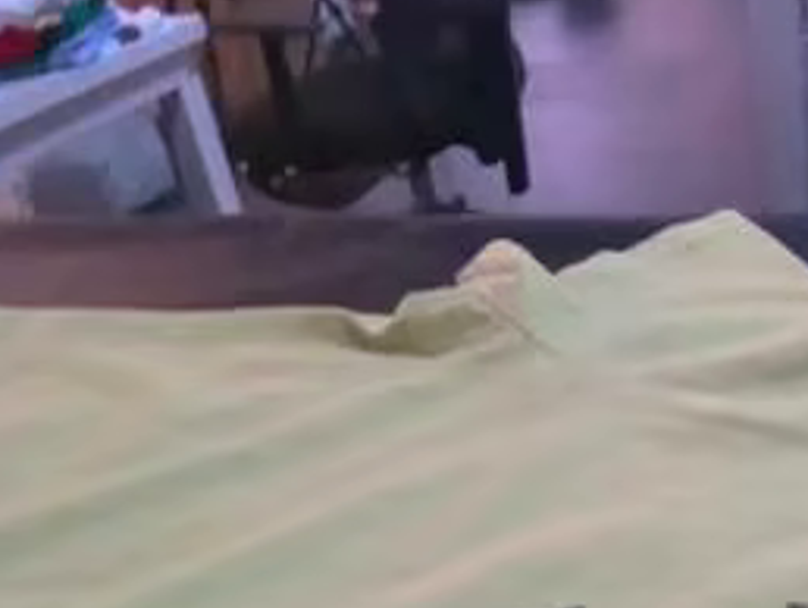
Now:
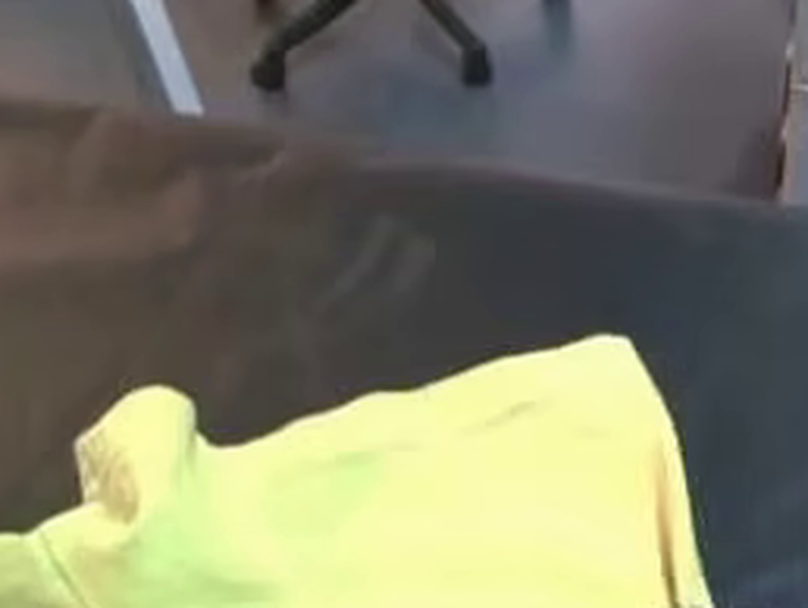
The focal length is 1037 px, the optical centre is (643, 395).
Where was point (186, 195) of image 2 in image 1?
[350, 249]
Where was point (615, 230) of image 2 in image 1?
[629, 236]
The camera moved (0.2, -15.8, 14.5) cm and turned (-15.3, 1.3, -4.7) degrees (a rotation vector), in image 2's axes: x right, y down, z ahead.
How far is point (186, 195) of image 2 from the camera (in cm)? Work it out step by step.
Match in image 1: (350, 249)
Lens distortion: small
Corrected for the turn = (350, 249) rotated by (15.3, -1.3, 4.7) degrees = (325, -82)
Parallax in y = -82 − 195 = -277 px
Pixels from centre = -82 − 395 = -477 px
Depth = (focal length × move down − pixels from centre × move ahead) ÷ parallax = (1037 × (-15.8) − (-477) × 14.5) ÷ (-277) = (-16384.6 − (-6916.5)) ÷ (-277) = -9468.1 ÷ (-277) = 34.2 cm
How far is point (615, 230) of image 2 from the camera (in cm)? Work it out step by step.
Match in image 1: (629, 236)
Lens distortion: small
Corrected for the turn = (629, 236) rotated by (15.3, -1.3, 4.7) degrees = (629, -69)
Parallax in y = -69 − 230 = -299 px
Pixels from centre = -69 − 395 = -464 px
Depth = (focal length × move down − pixels from centre × move ahead) ÷ parallax = (1037 × (-15.8) − (-464) × 14.5) ÷ (-299) = (-16384.6 − (-6728)) ÷ (-299) = -9656.6 ÷ (-299) = 32.3 cm
